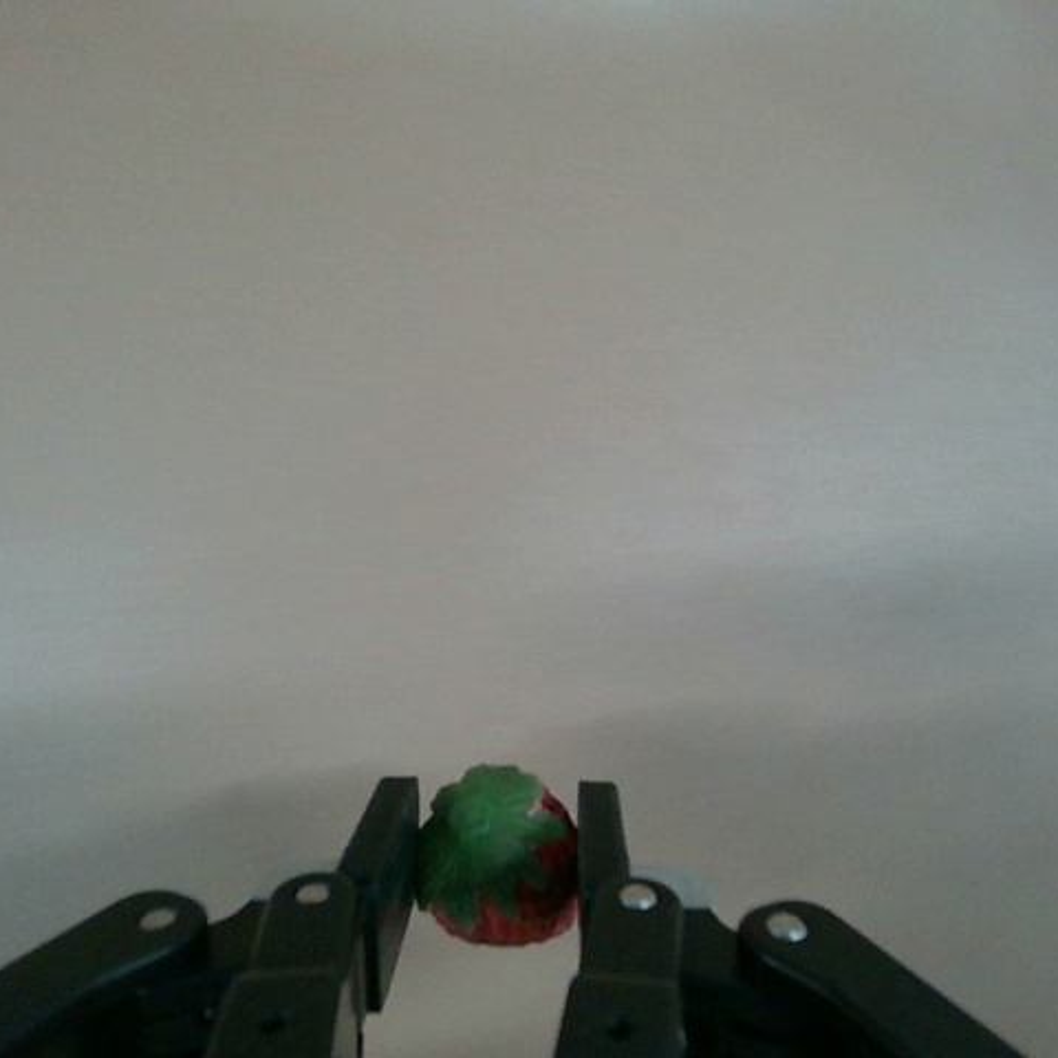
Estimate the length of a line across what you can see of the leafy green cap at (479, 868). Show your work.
Actual size ≈ 2.8 cm
Endpoints: (457, 923), (520, 770)
Size in the image = √((520 - 457)² + (923 - 770)²) = 165 px
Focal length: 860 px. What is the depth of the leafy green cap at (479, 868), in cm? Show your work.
Distance = focal length · actual size / size in the image = 860 · 2.8 / 165 = 14.6 cm
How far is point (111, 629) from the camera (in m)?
0.23
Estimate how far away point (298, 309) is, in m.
0.25
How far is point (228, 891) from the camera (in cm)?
23.0
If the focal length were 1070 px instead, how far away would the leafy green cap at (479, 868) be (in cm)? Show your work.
Distance = focal length · actual size / size in the image = 1070 · 2.8 / 165 = 18.2 cm
